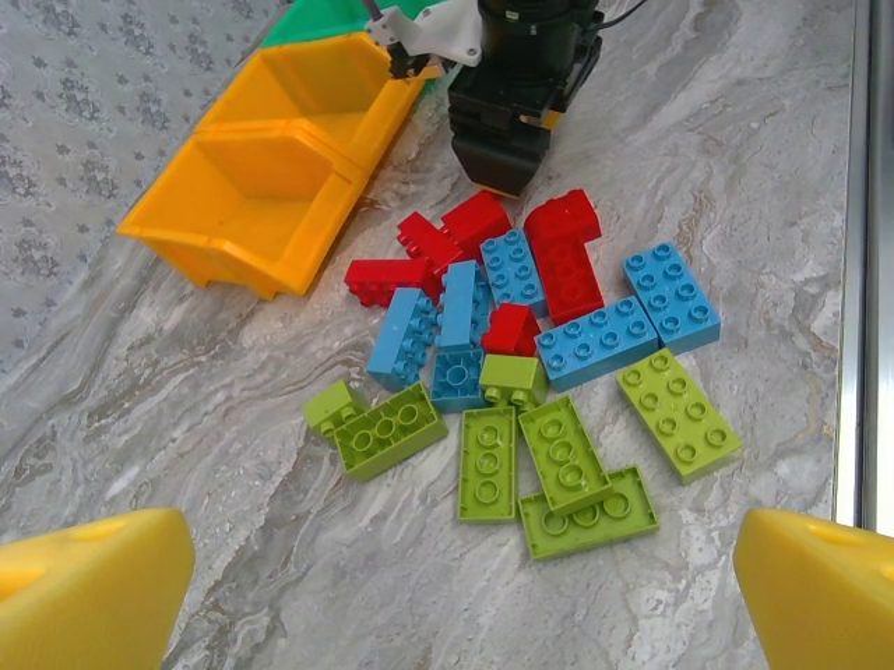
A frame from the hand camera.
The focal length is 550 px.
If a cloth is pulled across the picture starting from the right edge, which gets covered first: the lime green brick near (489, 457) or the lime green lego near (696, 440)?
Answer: The lime green lego.
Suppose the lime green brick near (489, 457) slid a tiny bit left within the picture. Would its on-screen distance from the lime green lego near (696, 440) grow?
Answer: Yes.
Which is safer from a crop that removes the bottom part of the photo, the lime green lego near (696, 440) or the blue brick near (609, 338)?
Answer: The blue brick.
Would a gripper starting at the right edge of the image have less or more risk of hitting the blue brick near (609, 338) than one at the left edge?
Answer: More.
